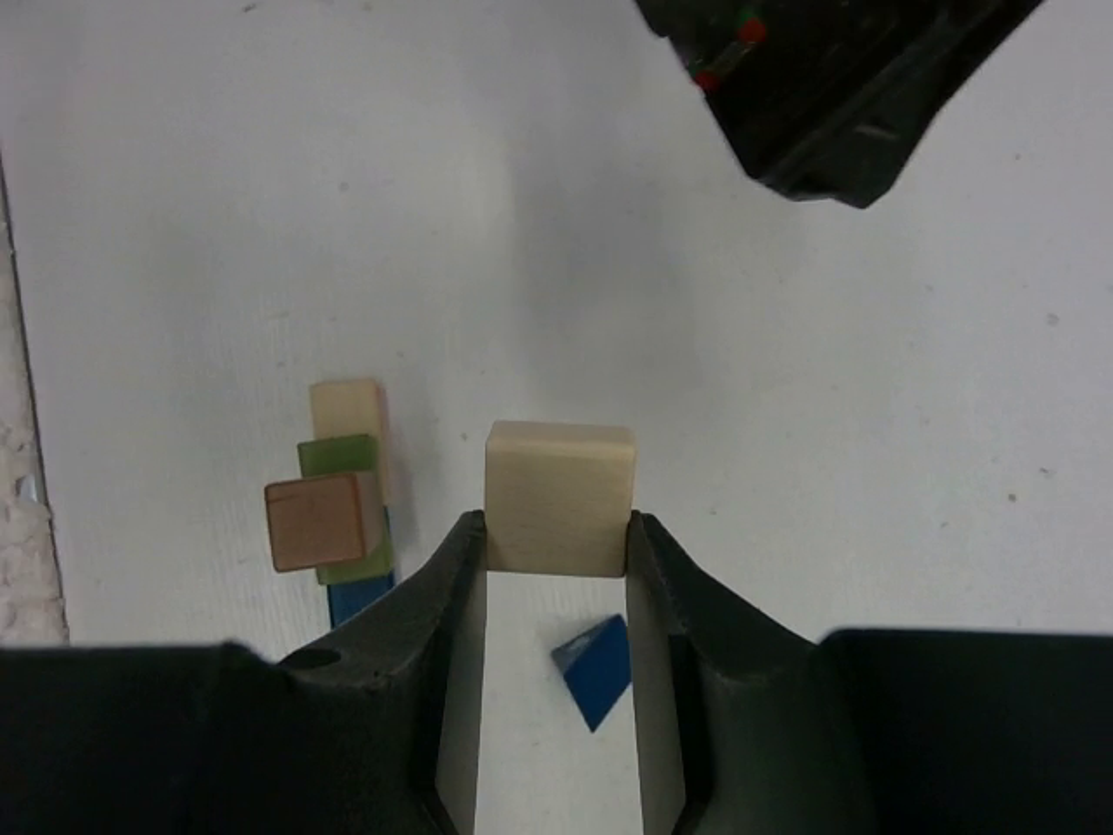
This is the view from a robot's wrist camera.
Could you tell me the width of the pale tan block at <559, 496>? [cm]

2.9 centimeters

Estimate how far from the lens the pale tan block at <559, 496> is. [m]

0.135 meters

